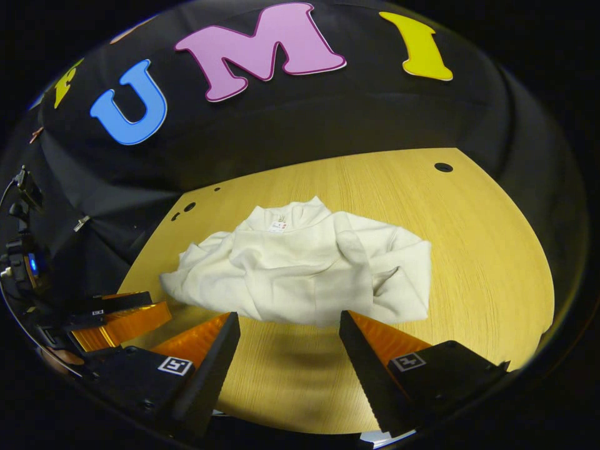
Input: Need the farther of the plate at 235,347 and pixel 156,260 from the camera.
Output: The camera can't see the plate from here.
Input: Depth reading at the garment at 310,266? Roughly is fine.
Output: 13 inches
